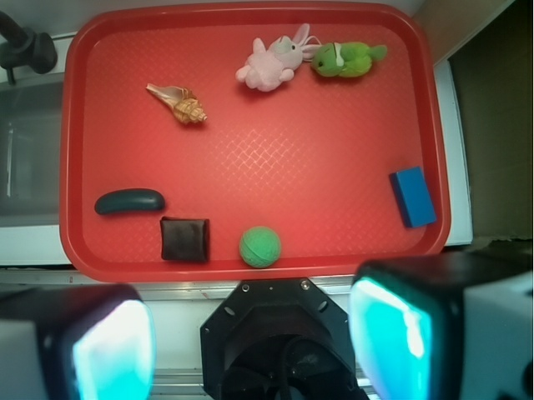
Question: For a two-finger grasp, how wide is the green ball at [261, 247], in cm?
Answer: The green ball at [261, 247]: about 3.8 cm.

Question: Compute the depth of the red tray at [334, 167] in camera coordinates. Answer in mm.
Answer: Its depth is about 292 mm.

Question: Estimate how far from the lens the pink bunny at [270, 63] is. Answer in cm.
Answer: It's roughly 27.0 cm from the lens.

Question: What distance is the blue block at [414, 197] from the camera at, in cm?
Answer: Maybe 27.9 cm.

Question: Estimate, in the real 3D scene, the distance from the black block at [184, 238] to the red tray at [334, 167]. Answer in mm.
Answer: Approximately 171 mm.

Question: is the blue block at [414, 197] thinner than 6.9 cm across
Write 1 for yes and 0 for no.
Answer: 1

